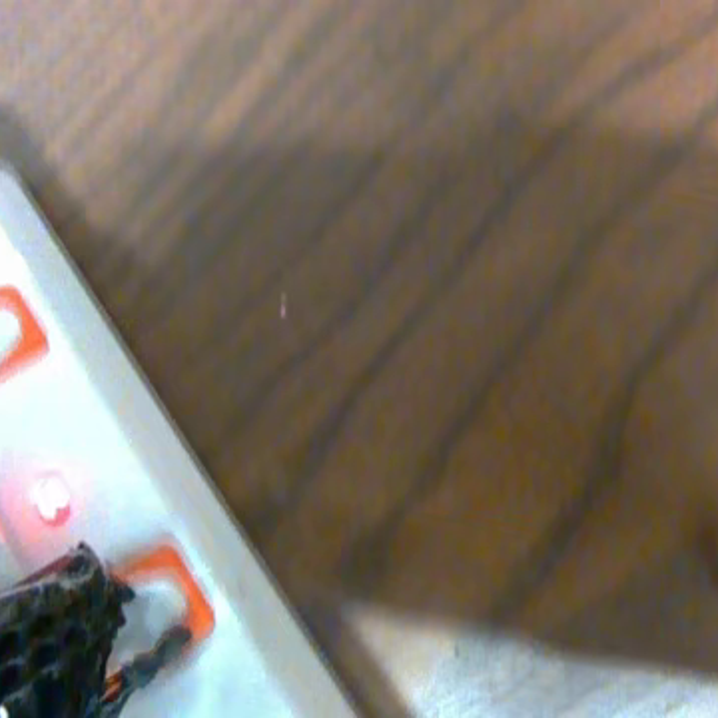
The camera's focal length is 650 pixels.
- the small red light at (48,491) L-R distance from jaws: 5.6 centimeters left
